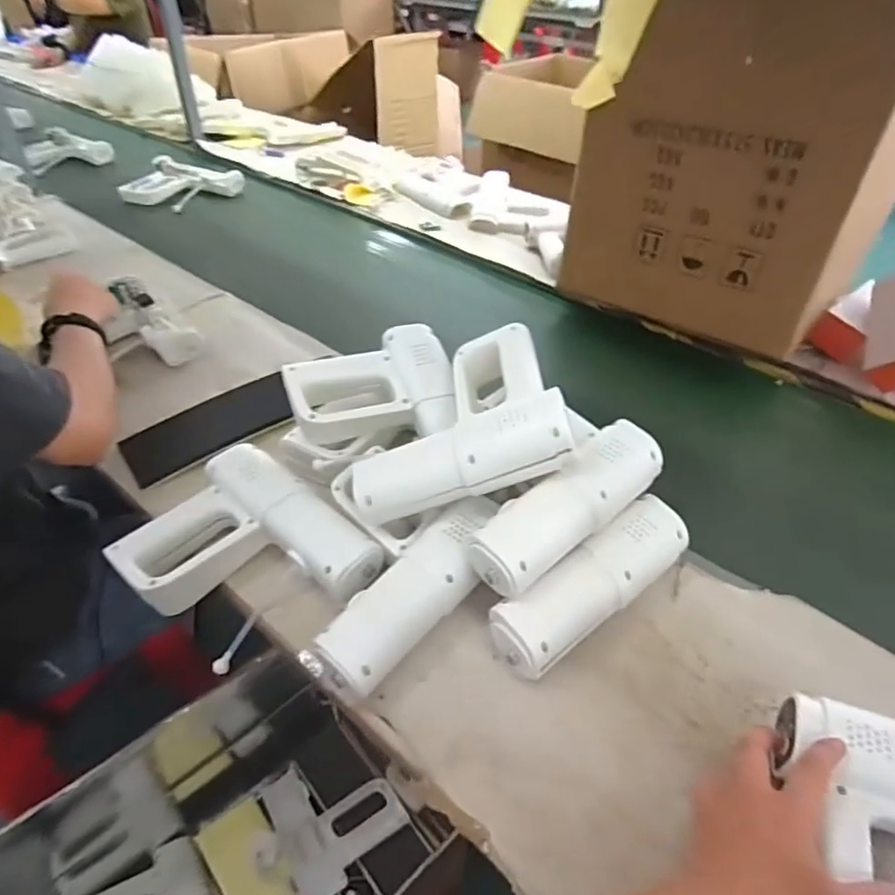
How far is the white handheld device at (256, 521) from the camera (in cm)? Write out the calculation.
Edges: (165, 615), (314, 489)
Physical size ~ 19.0 cm
Apparent size = sqrt((314 - 165)**2 + (615 - 489)**2) = 195 px
Focal length ~ 580 px
Depth = focal length * physical size / apparent size = 580 * 19.0 / 195 = 56.5 cm
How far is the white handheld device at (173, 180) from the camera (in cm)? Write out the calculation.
Edges: (117, 191), (245, 182)
Physical size ~ 30.1 cm
Apparent size = sqrt((245 - 117)**2 + (191 - 182)**2) = 128 px
Depth = focal length * physical size / apparent size = 580 * 30.1 / 128 = 136.4 cm
